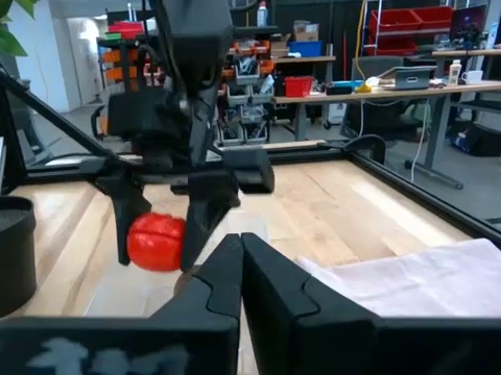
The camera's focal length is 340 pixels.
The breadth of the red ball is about 0.044m.
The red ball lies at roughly 0.266m from the camera.
